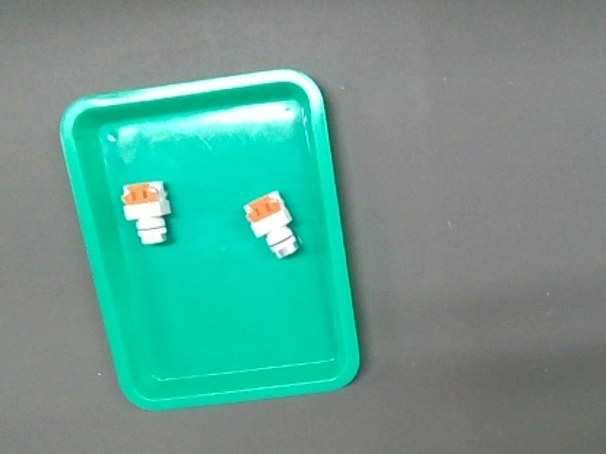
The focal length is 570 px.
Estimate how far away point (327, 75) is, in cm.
56.6
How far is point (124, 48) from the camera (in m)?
0.56
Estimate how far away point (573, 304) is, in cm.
61.2
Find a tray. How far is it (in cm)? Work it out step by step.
Pixel: (212, 318)
Opposite edges: (187, 84), (232, 400)
Size in the image = √((232 − 187)² + (400 − 84)²) = 319 px
Physical size ≈ 33.0 cm
Distance = focal length × physical size / size in the image = 570 × 33.0 / 319 = 59.0 cm
